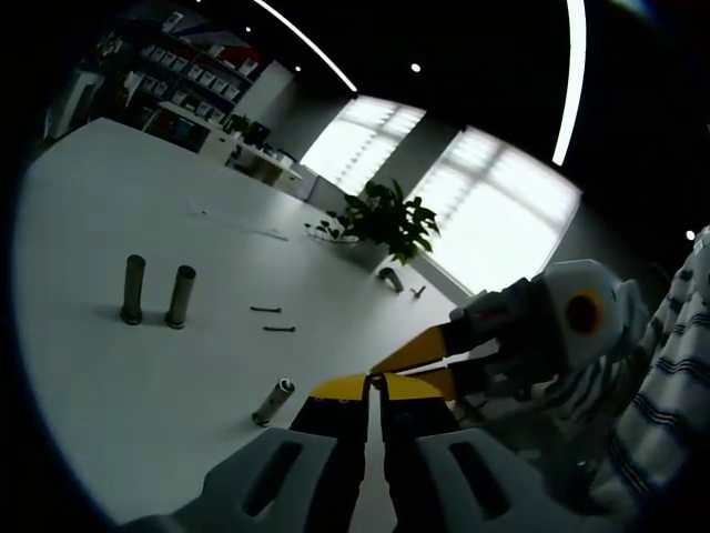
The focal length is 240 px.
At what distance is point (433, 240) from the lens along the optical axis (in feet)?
8.79

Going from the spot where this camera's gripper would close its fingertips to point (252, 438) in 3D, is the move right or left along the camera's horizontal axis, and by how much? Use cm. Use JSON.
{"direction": "left", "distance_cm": 10.5}

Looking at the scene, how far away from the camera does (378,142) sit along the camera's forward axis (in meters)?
3.32

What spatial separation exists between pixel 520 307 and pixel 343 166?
3910 mm

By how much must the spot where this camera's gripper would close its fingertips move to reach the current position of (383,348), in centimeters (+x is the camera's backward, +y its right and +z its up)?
(-33.8, 2.2, -9.5)

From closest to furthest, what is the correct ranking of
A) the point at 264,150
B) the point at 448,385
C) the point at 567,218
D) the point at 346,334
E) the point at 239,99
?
the point at 448,385 < the point at 346,334 < the point at 567,218 < the point at 264,150 < the point at 239,99

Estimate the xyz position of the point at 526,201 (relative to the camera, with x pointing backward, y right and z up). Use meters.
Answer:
(-2.177, 1.782, 0.804)

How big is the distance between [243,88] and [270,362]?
5.71 metres

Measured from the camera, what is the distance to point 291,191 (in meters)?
3.24

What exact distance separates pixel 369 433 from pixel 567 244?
2.74 metres

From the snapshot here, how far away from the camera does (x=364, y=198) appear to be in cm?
317.4

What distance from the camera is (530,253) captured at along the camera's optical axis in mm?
2117

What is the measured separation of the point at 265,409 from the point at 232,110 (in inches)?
225.61

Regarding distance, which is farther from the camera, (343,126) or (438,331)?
(343,126)

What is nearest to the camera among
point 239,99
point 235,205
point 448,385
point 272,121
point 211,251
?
point 448,385

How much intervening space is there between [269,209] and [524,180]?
275.2 centimetres

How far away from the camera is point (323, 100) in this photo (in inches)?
165.44

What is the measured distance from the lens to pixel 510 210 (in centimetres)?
226.8

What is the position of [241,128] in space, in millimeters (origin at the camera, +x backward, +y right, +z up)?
(-2416, -1777, 1967)

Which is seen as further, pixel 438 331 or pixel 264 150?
pixel 264 150

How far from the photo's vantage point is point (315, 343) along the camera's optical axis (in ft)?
1.08

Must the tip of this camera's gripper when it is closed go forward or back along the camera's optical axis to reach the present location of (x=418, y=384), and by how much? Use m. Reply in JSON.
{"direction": "back", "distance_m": 0.021}

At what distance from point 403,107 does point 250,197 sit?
3.64 meters

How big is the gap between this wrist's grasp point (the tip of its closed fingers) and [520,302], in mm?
116

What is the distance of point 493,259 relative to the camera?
2.32 metres

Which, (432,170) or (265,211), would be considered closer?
(265,211)

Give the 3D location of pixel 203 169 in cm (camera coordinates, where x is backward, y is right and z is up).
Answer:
(-60.7, -58.3, 35.7)
